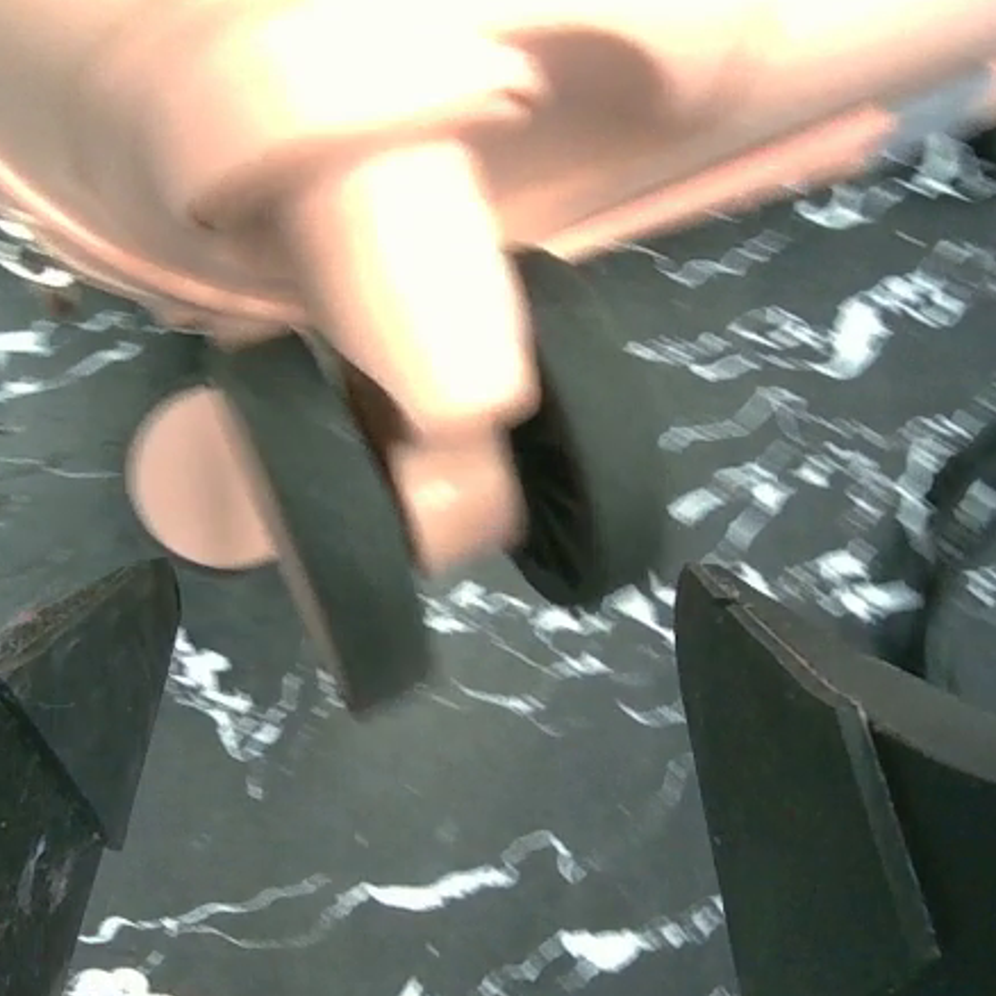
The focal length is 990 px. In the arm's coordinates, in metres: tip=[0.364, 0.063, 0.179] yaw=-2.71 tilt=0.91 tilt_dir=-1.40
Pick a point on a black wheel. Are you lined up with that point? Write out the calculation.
Black wheel: at (330, 503)
Where the gripper would land if lowered straight down: (271, 523)
Error right in the image ≈ -0.017 m (as if seen from straight overhead; perspective puts the point's pixel right of the landing spot)
Error up in the image ≈ 0.013 m
Image right, in the arm's axes = (cos(yaw), sin(yaw)) = (cos(-2.71), sin(-2.71)) = (-0.908, -0.418)
Image up, in the arm's axes = (-sin(yaw), cos(yaw)) = (0.418, -0.908)
Move = error right · image right + error up · image up = -0.017 · (-0.908, -0.418) + 0.013 · (0.418, -0.908) = (0.021, -0.005) m
Target = tip + move = (0.364, 0.063) + (0.021, -0.005) = (0.385, 0.058) m
Distance to move = √(0.021² + (-0.005)²) = 0.022 m
Lined up (within 0.02 m)? 0.022 ≥ 0.02, so no
